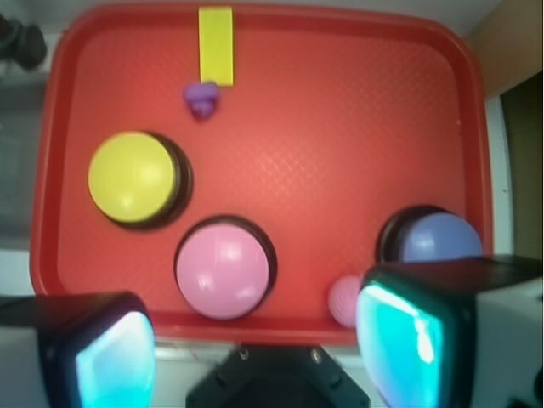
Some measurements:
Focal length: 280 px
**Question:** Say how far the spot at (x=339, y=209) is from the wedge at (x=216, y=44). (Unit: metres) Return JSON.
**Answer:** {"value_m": 0.180}

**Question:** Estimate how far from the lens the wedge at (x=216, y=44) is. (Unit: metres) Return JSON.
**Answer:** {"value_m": 0.239}

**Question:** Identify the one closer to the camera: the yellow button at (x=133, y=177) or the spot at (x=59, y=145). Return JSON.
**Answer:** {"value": "yellow button at (x=133, y=177)"}

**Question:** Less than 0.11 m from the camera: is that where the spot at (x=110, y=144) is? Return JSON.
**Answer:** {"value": false}

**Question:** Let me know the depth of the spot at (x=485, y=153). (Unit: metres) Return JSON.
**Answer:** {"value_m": 0.235}

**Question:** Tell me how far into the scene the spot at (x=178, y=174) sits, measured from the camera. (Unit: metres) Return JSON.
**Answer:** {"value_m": 0.221}

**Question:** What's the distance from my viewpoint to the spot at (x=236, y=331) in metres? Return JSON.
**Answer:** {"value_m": 0.221}

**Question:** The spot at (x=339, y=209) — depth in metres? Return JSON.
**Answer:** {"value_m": 0.244}

